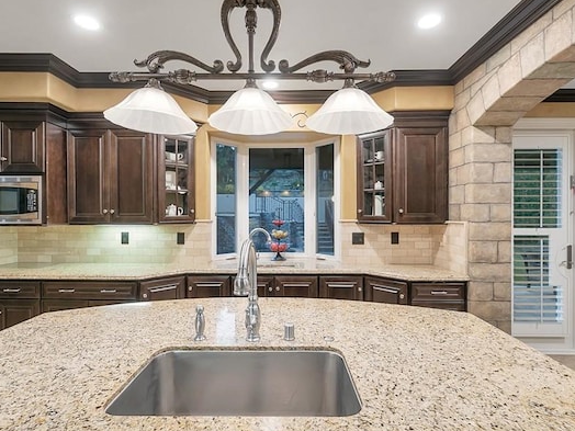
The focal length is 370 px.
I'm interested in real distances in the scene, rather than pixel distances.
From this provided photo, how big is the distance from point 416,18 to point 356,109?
1533 mm

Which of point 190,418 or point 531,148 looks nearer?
point 190,418

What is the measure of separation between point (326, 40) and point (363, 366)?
2.43m

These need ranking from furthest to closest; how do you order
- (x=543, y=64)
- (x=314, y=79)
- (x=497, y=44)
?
(x=497, y=44)
(x=543, y=64)
(x=314, y=79)

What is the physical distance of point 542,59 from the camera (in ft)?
7.63

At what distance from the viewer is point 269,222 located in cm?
428

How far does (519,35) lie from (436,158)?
3.89ft

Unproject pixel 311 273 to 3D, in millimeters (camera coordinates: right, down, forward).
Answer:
(219, 544, 3405)

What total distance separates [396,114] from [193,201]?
2.15 metres

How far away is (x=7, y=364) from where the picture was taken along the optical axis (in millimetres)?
1143

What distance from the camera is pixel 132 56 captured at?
306cm

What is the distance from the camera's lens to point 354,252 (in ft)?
12.8

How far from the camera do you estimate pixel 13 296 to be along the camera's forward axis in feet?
10.2

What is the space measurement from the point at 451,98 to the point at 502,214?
1.16 metres

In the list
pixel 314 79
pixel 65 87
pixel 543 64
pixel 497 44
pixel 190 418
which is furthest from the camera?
pixel 65 87

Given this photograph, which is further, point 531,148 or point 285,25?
point 531,148

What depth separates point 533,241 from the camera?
379cm

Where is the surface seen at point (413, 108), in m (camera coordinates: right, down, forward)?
(1.16, -1.00, 3.44)

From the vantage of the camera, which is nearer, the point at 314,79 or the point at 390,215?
the point at 314,79

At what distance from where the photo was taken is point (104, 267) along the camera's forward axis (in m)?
3.58

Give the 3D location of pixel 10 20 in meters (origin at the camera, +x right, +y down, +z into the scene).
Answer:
(-1.90, -1.34, 2.50)

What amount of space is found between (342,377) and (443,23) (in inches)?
97.4

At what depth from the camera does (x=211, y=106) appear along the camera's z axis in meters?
3.84
